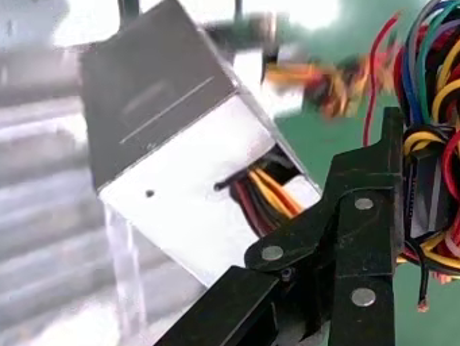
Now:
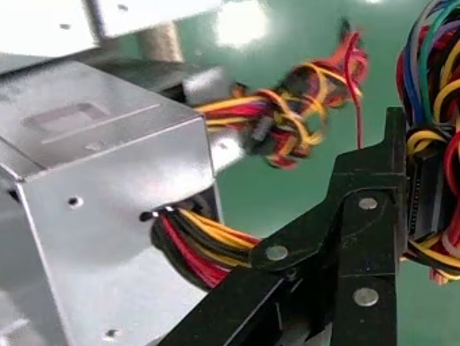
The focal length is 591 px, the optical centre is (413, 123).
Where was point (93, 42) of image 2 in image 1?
[234, 14]
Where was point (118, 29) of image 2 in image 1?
[249, 8]
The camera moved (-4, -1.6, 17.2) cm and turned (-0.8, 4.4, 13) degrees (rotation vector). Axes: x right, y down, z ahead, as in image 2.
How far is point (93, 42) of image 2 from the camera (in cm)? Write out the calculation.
In image 1: (234, 14)
Lens distortion: small
With the camera's turn undone = (234, 14) rotated by (0.8, -4.4, -13) degrees = (161, 52)
Shift in x = 161 - 93 = 68 px
Pixels from centre = 161 - 413 = -252 px
Depth = (focal length · move right - pixels from centre · move ahead) / shift = (591 · (-4) - (-252) · 17.2) / 68 = (-2364 - (-4334.4)) / 68 = 1970.4 / 68 = 29.0 cm
